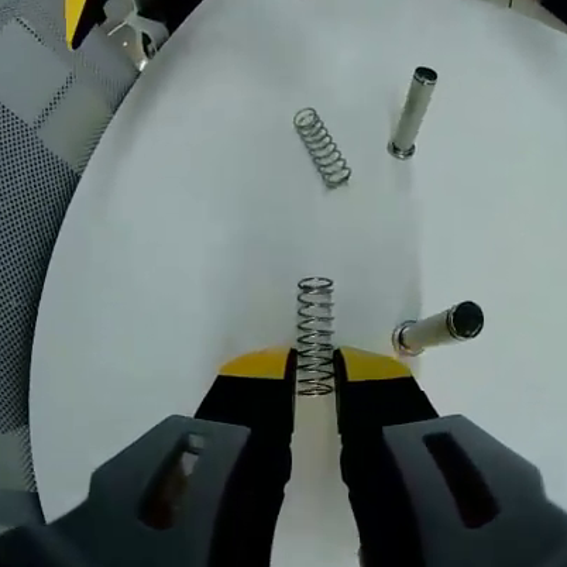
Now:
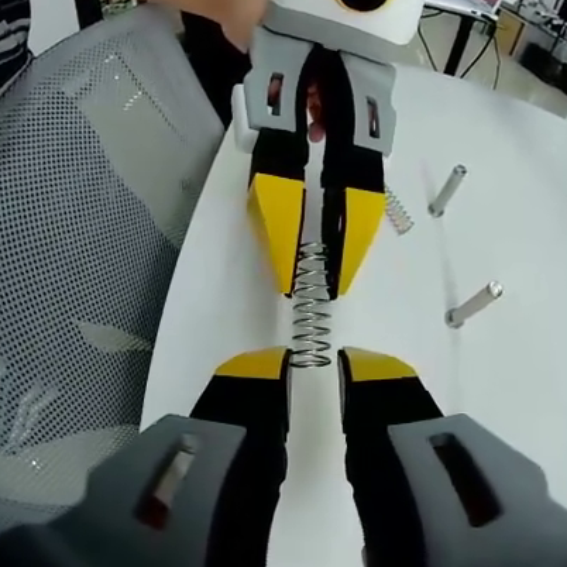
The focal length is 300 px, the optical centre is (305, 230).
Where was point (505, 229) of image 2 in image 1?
[524, 171]
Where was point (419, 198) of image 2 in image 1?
[381, 125]
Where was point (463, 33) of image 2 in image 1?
out of view
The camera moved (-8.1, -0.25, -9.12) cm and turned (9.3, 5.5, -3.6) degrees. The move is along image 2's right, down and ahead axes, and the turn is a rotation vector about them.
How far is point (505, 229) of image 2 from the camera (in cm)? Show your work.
Same point in image 1: (524, 171)
Lens distortion: too large to triangulate
Depth by eye ~ 27.8 cm
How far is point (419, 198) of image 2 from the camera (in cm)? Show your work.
Same point in image 1: (381, 125)
Lens distortion: too large to triangulate
Depth by eye ~ 28.8 cm
